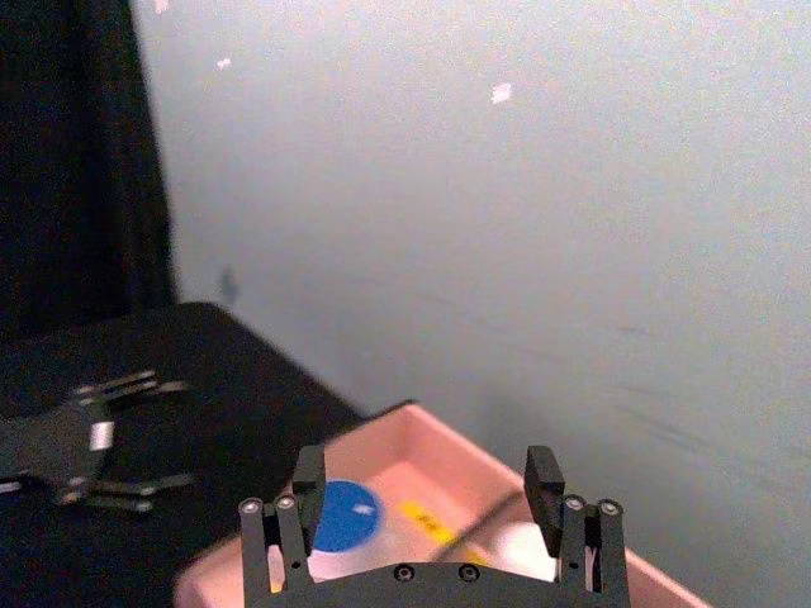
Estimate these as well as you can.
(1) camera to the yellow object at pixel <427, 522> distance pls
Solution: Close to 35.0 cm.
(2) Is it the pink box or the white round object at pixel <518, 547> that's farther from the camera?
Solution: Looks like the pink box.
